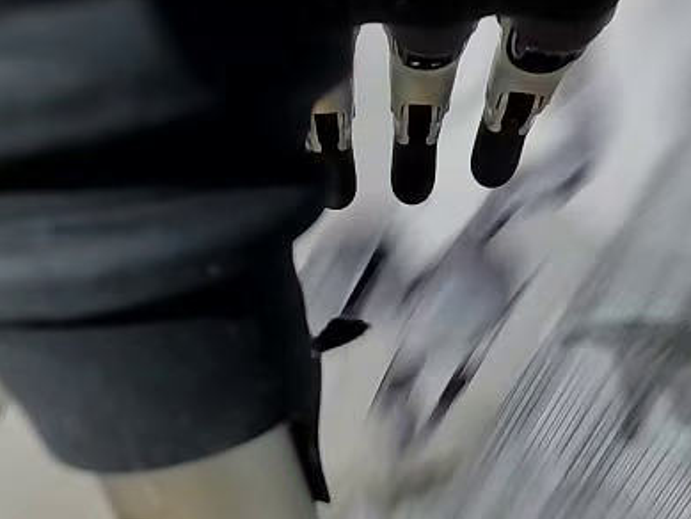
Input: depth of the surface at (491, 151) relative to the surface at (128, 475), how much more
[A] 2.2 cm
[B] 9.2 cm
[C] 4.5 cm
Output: B
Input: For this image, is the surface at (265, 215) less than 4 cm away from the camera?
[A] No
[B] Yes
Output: A
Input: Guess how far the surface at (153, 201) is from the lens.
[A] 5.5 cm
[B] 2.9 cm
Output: A
